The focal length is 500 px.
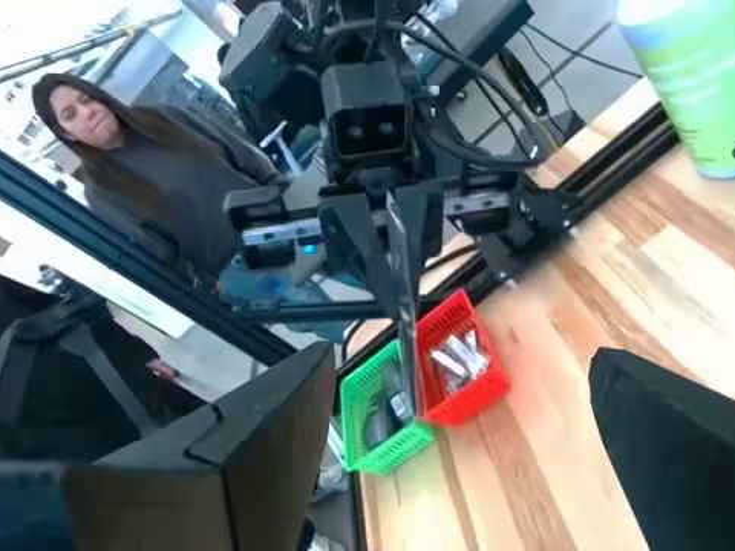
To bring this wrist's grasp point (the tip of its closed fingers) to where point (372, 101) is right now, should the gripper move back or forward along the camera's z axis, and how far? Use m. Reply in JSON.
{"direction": "forward", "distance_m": 0.166}

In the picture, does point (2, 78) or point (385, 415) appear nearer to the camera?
point (385, 415)

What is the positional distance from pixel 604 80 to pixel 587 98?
0.113 meters

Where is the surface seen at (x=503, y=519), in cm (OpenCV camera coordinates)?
(13.3, 23.8, 47.2)

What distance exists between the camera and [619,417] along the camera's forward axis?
8.8 cm

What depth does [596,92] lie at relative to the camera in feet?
7.616

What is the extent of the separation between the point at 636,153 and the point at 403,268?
502mm

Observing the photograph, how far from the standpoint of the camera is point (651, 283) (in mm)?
504

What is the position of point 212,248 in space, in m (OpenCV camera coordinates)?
(-0.546, -0.095, 1.824)

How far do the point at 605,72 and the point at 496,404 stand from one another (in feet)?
7.795

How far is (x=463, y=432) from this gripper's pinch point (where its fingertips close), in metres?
0.503

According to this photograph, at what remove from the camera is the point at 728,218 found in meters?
0.481

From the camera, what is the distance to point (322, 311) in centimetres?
67.8

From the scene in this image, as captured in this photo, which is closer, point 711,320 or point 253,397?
point 253,397

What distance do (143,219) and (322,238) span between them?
1.593 m

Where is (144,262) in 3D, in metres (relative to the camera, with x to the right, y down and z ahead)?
(-0.262, -0.015, 0.616)

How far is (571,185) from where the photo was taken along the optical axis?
26.46 inches

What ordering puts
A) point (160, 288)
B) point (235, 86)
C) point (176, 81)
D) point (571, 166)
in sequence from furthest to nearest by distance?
point (176, 81), point (571, 166), point (160, 288), point (235, 86)

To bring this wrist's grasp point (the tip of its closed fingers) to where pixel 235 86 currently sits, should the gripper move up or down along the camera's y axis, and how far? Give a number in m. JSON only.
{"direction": "up", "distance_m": 0.139}

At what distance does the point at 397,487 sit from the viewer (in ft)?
1.960

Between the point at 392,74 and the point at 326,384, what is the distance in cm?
23.0

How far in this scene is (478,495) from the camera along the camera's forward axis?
0.509 meters

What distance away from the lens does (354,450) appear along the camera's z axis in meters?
0.618

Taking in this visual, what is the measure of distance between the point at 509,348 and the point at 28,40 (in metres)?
4.622

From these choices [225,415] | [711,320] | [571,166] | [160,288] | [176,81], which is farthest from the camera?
[176,81]

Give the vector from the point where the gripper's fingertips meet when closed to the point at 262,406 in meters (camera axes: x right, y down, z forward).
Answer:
(-0.036, 0.000, -0.032)

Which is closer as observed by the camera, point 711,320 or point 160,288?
point 711,320
